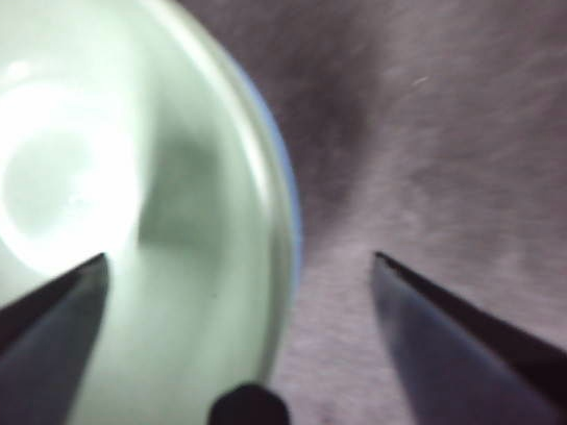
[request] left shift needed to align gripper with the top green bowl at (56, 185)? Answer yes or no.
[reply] Yes
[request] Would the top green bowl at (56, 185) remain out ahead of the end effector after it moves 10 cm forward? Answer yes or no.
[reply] No
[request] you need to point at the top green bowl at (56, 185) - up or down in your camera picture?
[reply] Up
